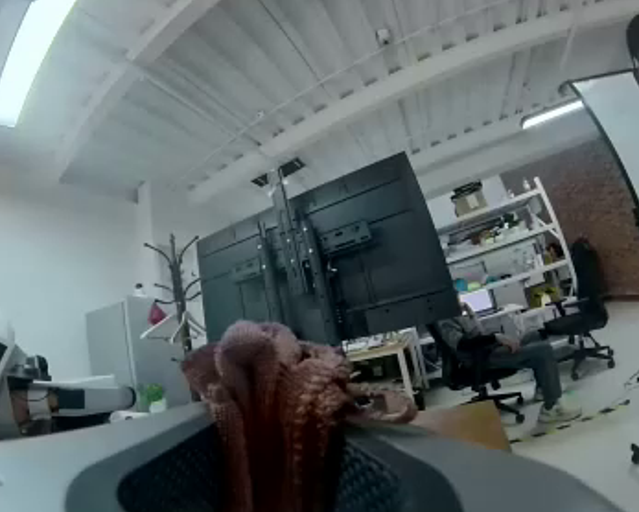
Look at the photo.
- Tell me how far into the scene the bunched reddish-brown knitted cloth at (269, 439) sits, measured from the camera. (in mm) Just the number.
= 83
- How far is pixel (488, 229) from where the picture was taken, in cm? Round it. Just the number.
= 318
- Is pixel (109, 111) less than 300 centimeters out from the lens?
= Yes
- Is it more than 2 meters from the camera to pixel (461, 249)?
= Yes
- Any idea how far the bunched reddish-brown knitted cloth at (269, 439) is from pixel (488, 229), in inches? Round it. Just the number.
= 147
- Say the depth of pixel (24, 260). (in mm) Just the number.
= 1429
